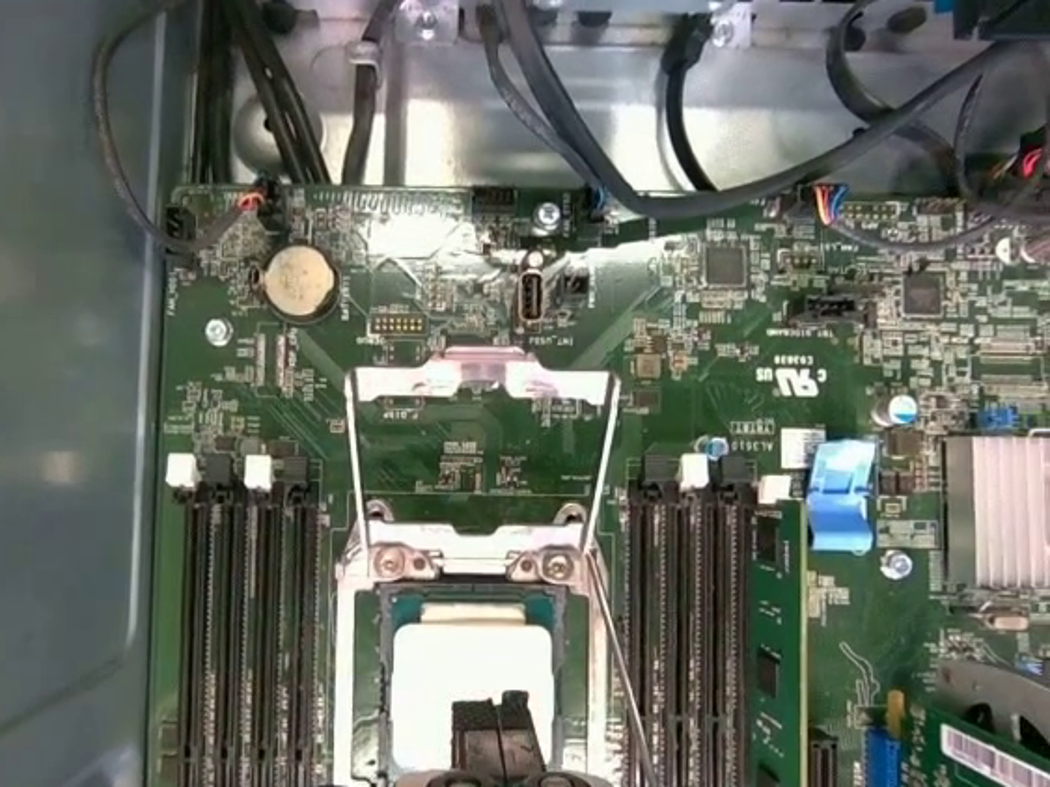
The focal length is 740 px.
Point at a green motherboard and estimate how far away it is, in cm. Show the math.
Pixel: (463, 416)
Edges: (158, 520), (986, 528)
Size in the image = √((986 - 158)² + (528 - 520)²) = 828 px
Physical size ≈ 22.8 cm
Distance from the camera = focal length × physical size / size in the image = 740 × 22.8 / 828 = 20.4 cm
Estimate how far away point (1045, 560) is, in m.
0.200
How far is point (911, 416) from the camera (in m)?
0.203
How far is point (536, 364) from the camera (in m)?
0.161
